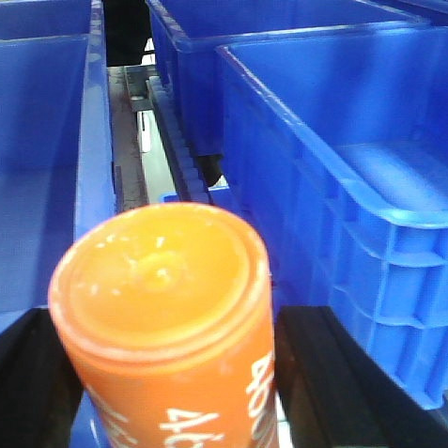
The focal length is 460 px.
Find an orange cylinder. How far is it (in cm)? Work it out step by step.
Location: (165, 292)
Endpoints: (57, 329), (273, 325)
Span in pixels = sqrt((273 - 57)**2 + (329 - 325)**2) = 216 px
Real span ~ 4.2 cm
Distance = focal length * real span / span in pixels = 460 * 4.2 / 216 = 8.9 cm
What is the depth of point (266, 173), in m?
0.438
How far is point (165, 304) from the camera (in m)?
0.086
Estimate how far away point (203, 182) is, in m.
0.586
